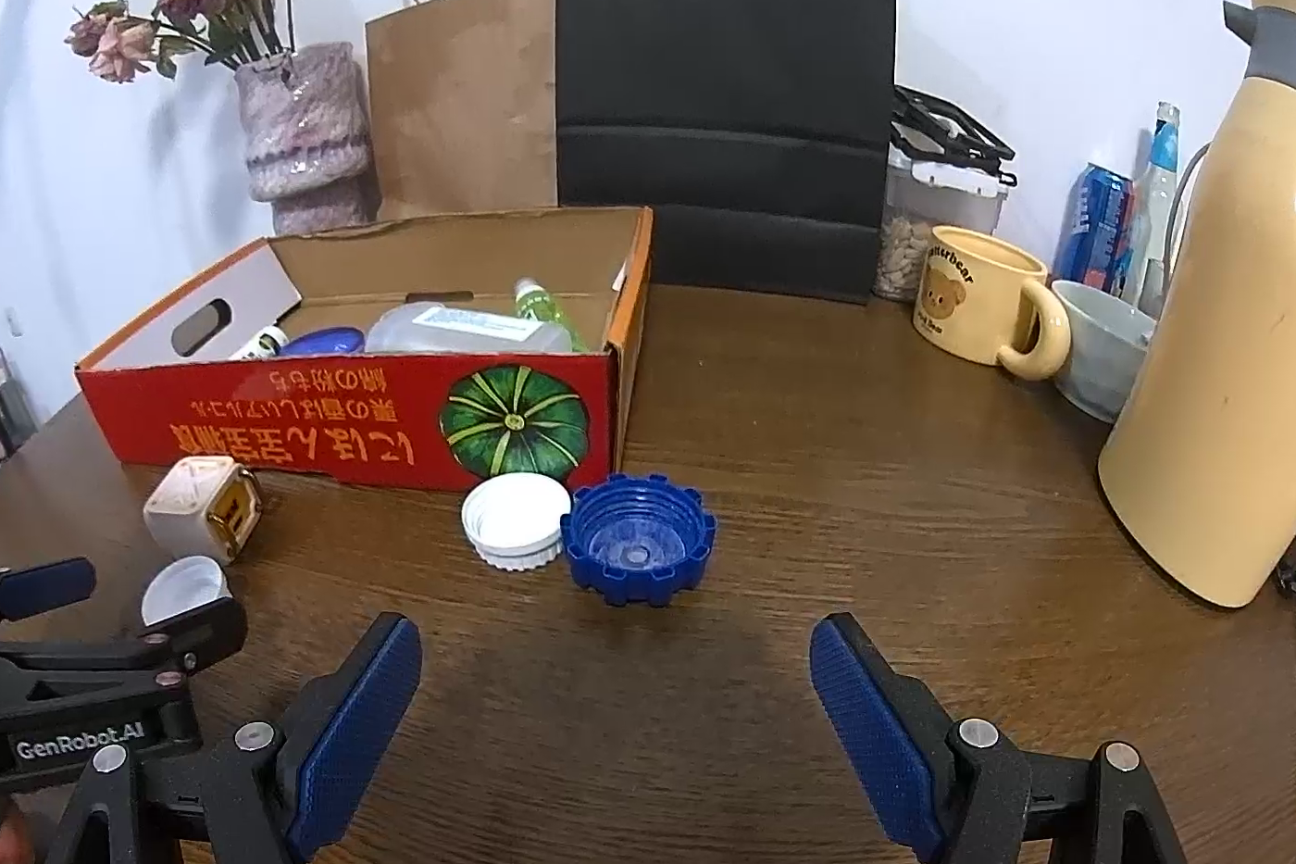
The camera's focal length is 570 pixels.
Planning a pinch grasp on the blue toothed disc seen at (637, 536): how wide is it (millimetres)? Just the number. 50
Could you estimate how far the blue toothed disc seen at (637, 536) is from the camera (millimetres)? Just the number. 197
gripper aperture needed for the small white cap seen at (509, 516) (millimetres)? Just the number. 37
